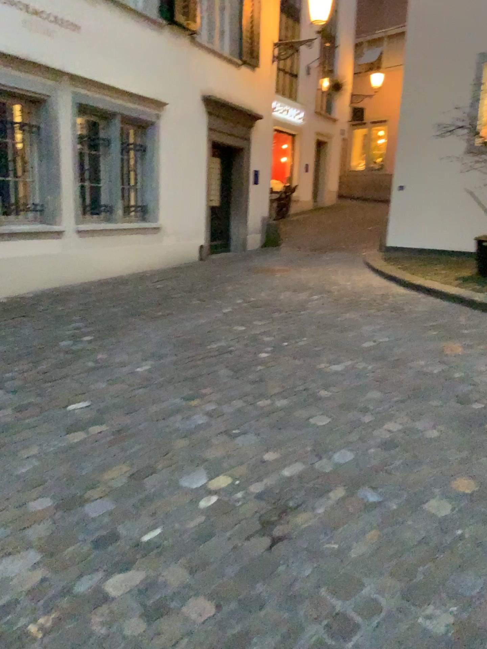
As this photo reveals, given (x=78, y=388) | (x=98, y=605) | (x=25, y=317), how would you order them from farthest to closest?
(x=25, y=317) > (x=78, y=388) > (x=98, y=605)

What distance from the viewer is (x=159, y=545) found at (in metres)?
1.88

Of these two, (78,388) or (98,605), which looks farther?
(78,388)

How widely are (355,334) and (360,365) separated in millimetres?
830

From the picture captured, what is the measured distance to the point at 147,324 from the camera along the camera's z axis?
481cm

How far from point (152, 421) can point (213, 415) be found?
0.33 m

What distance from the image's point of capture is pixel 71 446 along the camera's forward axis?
2.56m

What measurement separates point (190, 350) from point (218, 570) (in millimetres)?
2418

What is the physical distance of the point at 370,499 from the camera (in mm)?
2191

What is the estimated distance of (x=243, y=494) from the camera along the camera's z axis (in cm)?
221

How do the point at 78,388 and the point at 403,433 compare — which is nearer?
the point at 403,433

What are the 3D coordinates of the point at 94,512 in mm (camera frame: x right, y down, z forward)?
(-570, 748, 2061)

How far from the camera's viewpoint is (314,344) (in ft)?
14.1

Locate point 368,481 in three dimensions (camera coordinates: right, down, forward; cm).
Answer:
(54, 71, 232)

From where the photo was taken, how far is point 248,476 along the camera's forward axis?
2350mm

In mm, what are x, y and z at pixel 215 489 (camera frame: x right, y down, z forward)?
(-112, 718, 2242)

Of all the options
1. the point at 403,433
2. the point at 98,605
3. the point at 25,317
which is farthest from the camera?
the point at 25,317

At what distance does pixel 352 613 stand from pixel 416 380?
2178mm

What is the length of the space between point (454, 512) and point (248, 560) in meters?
0.87

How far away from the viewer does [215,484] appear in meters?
2.28

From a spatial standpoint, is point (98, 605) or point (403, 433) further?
point (403, 433)

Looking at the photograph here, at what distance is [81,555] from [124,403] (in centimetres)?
130

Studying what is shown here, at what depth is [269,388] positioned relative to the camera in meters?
3.37
